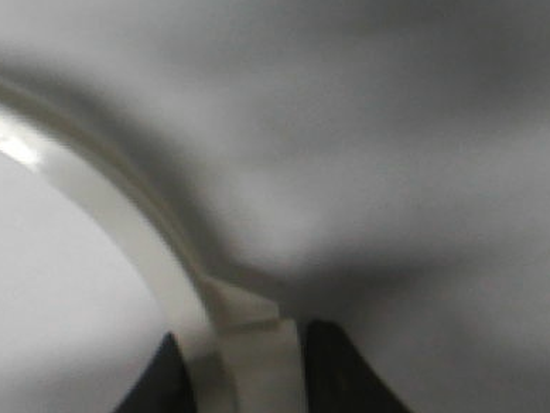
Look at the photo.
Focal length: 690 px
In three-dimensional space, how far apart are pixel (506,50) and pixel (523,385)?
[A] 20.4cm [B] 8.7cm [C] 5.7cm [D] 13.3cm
C
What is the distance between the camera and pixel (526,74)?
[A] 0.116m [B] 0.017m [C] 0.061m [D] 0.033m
A
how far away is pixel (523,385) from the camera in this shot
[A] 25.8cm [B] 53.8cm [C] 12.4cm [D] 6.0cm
C
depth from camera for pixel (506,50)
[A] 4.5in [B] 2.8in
A
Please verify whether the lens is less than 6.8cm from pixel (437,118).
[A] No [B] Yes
A
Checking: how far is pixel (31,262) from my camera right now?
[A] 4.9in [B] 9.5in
A
